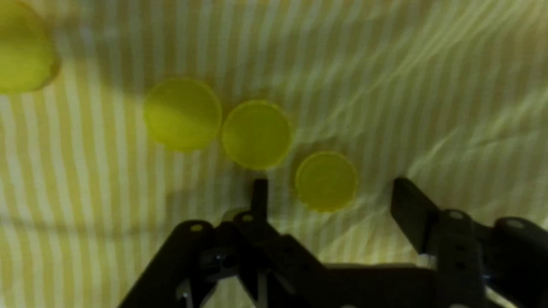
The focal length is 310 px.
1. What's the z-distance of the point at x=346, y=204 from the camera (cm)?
The point at x=346, y=204 sits about 16.0 cm away.
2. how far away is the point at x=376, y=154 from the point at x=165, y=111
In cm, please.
Close to 10.2 cm.
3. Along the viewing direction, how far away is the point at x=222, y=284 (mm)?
It's about 172 mm away.
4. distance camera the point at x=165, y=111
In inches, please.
About 5.1 in.
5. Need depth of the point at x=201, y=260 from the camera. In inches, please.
4.1 in, roughly.
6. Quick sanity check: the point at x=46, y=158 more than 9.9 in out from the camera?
no
